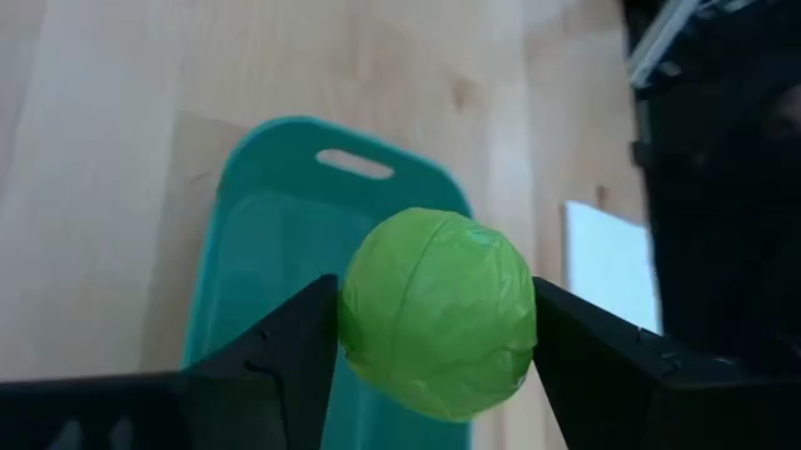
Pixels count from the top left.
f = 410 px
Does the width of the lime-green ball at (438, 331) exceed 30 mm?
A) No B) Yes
B
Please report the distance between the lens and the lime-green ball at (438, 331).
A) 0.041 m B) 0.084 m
B
